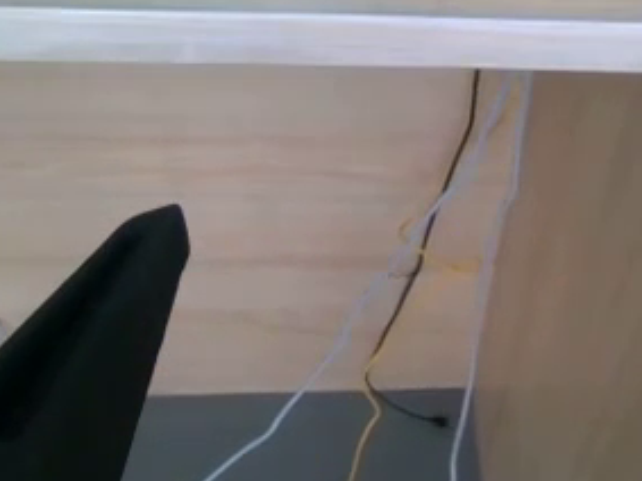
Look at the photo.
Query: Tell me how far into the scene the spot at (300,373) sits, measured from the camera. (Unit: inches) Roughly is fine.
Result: 47 in, roughly.
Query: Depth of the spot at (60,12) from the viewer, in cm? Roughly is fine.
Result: Around 20 cm.
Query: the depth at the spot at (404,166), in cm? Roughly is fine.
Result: It's 89 cm away.
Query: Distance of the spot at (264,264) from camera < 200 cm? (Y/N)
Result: Y
